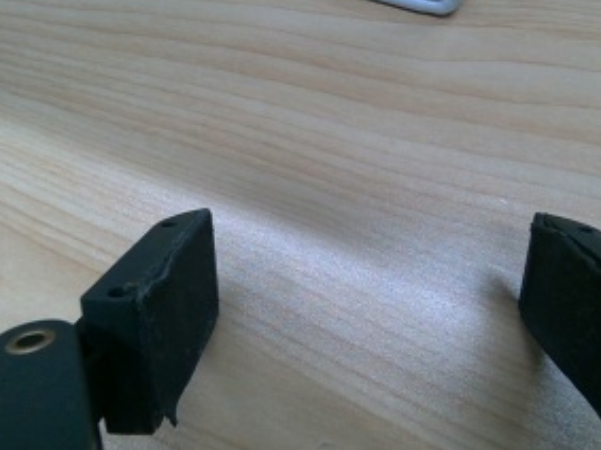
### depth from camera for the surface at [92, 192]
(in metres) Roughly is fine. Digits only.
0.12

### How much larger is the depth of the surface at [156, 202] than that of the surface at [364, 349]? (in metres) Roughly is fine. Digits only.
0.02

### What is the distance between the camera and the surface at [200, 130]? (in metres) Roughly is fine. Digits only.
0.13

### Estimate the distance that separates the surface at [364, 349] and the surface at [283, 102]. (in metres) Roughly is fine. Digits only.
0.07

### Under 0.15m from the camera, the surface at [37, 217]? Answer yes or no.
Yes.

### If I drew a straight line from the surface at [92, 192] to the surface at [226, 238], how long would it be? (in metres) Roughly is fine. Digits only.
0.04

